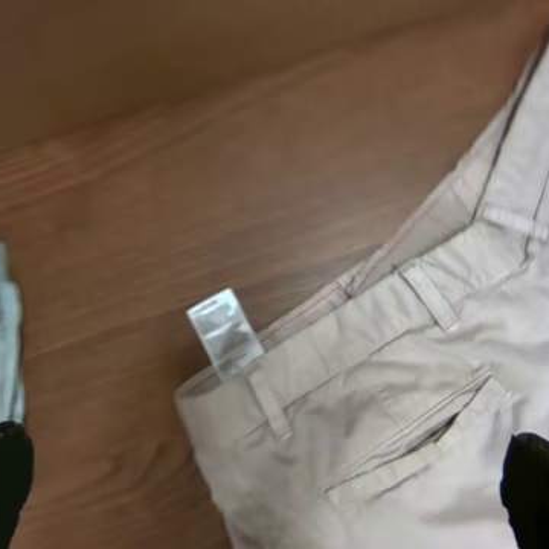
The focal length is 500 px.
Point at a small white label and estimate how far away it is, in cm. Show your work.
Location: (218, 321)
Endpoints: (209, 300), (243, 369)
Apparent span = sqrt((243 - 209)**2 + (369 - 300)**2) = 77 px
Real span ~ 5.7 cm
Distance from the camera = focal length * real span / apparent span = 500 * 5.7 / 77 = 37.0 cm
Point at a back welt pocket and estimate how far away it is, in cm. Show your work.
Location: (415, 447)
Endpoints: (337, 504), (500, 386)
Apparent span = sqrt((500 - 337)**2 + (504 - 386)**2) = 201 px
Real span ~ 14.0 cm
Distance from the camera = focal length * real span / apparent span = 500 * 14.0 / 201 = 34.8 cm
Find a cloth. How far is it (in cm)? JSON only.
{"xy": [545, 314], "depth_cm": 35.3}
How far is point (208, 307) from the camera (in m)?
0.371
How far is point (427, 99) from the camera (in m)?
0.385
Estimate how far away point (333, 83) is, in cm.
39.3
